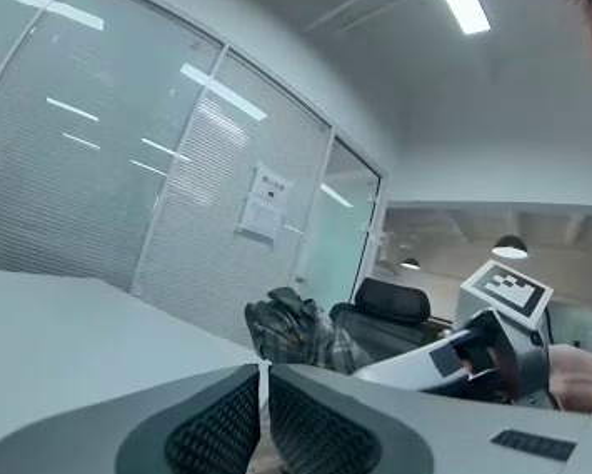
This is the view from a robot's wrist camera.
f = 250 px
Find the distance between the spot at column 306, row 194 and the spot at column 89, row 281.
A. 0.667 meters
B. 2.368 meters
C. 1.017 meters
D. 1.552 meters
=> D. 1.552 meters
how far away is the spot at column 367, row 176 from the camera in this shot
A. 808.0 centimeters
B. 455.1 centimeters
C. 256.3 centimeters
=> C. 256.3 centimeters
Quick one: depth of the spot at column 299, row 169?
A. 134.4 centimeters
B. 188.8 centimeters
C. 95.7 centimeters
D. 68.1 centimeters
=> B. 188.8 centimeters
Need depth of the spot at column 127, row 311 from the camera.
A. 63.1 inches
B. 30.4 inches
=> B. 30.4 inches
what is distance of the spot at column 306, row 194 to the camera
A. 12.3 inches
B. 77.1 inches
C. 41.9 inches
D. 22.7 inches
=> B. 77.1 inches
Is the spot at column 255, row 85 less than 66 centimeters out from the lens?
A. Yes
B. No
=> B. No
